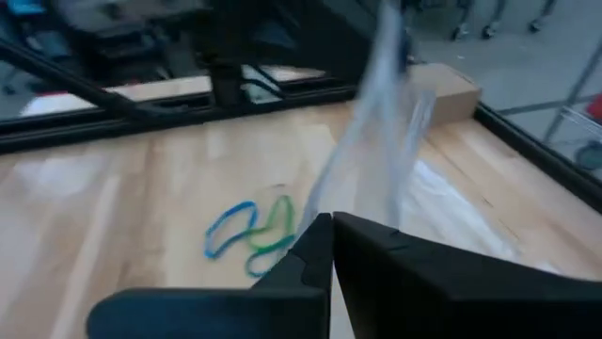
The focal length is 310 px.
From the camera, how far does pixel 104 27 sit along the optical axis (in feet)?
0.370

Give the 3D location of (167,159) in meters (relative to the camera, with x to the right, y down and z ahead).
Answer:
(-0.186, -0.016, 0.419)

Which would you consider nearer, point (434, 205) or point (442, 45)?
point (434, 205)

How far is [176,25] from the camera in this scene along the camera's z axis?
0.127m

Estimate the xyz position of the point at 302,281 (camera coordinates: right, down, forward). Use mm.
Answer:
(0, 22, 61)

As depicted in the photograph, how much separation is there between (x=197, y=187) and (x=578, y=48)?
3.617 m

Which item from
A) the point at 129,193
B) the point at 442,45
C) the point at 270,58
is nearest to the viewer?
the point at 270,58

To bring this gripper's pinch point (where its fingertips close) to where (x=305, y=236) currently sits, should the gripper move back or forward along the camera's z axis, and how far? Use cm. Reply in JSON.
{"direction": "back", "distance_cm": 2.6}

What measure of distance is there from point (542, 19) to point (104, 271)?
4.169m

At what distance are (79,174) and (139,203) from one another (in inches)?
4.62

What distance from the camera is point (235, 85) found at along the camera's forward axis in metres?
0.471

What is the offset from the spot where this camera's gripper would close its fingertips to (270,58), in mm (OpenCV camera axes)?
(-24, -67, 21)

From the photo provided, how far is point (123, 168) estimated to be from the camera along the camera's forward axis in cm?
40.7

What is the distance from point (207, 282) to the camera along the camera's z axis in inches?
10.95

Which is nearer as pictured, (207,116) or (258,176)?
(258,176)

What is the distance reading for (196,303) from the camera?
35 mm

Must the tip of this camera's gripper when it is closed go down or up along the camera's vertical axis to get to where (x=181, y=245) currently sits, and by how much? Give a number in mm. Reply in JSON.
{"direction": "down", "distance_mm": 57}

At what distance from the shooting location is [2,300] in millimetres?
269

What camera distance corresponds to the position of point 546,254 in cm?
28.9

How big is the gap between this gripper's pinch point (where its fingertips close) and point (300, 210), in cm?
23.3

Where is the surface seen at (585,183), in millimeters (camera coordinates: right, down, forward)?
(320, 13, 340)

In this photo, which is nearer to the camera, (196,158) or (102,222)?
(102,222)

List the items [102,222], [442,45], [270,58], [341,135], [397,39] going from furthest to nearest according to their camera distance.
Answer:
[442,45], [341,135], [102,222], [270,58], [397,39]

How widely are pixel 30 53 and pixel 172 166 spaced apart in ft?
0.712

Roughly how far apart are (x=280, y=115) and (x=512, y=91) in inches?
88.69

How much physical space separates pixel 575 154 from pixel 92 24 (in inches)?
75.49

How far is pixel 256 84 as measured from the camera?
1.657ft
